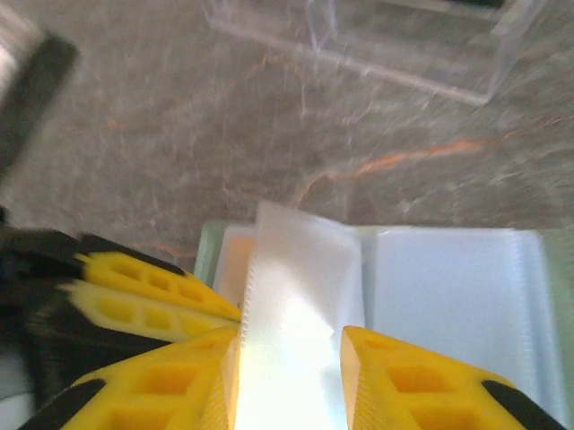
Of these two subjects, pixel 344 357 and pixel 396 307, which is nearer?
pixel 344 357

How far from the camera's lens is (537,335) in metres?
0.118

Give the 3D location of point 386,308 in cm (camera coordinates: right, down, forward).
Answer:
(3.8, 3.8, 13.8)

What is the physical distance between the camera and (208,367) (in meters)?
0.069

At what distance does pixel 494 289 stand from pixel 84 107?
30.1 cm

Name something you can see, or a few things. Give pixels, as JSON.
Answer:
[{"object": "raised clear pocket leaf", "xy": [300, 269]}]

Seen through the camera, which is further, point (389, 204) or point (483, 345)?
point (389, 204)

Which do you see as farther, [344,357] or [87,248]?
[87,248]

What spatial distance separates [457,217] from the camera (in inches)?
5.80

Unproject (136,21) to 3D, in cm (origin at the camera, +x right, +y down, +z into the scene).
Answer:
(-12.9, -16.0, 29.2)

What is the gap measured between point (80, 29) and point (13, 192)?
16.5cm

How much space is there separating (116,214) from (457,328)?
199 millimetres

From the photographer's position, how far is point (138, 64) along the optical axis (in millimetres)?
269

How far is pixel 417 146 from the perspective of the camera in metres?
0.165

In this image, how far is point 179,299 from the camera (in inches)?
4.55

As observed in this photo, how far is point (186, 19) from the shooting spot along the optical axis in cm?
26.7

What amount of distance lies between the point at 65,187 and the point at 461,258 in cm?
25.6

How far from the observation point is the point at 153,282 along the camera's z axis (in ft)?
0.396
